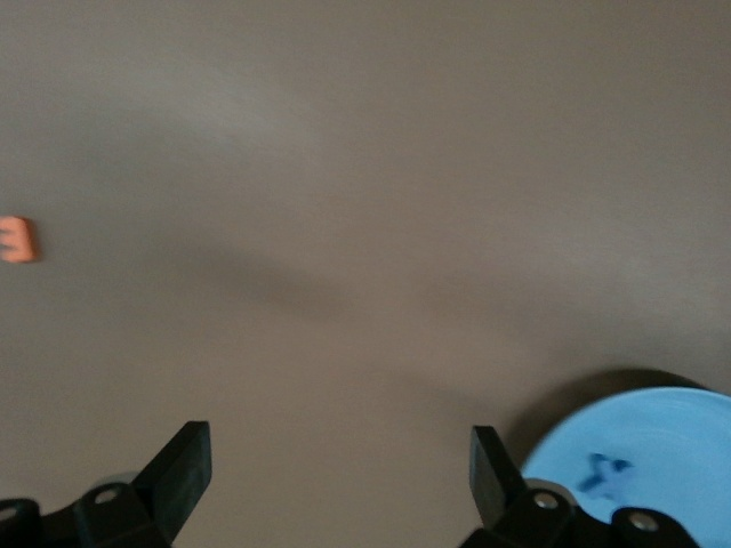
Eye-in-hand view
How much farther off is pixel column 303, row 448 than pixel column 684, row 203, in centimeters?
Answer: Pixel column 303, row 448 is farther by 4.3 cm.
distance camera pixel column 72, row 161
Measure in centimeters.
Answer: The camera is 31.0 cm from pixel column 72, row 161.
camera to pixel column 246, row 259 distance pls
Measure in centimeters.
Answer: Close to 31.0 cm.
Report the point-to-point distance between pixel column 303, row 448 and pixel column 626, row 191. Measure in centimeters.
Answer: Close to 28.6 cm.
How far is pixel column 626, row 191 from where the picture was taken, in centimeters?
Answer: The camera is 28.6 cm from pixel column 626, row 191.
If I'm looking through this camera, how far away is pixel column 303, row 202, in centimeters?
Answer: The camera is 30.2 cm from pixel column 303, row 202.
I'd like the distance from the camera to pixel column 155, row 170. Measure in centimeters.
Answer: It's about 30.6 cm away.
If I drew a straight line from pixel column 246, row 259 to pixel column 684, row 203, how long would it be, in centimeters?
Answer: Roughly 29.4 cm.
